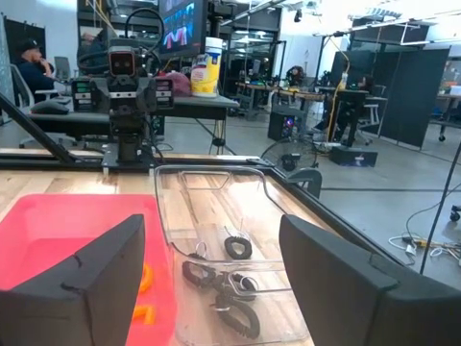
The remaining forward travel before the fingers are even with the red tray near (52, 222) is 29.5 centimeters.
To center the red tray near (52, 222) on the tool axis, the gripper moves 20.1 centimeters left and 16.4 centimeters down.
